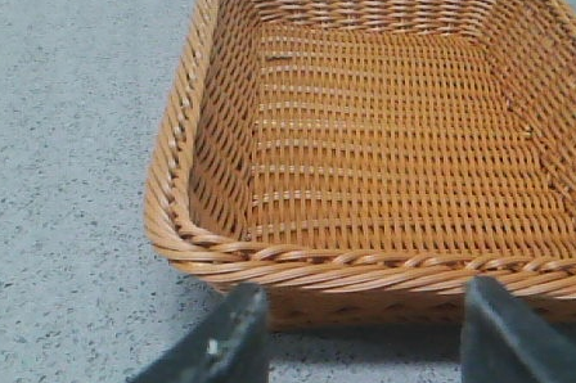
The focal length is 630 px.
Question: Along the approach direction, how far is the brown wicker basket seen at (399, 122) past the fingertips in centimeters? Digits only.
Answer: 28.4

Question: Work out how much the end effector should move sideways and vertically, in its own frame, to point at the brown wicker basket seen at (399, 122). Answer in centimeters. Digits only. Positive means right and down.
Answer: [+2.6, +3.7]

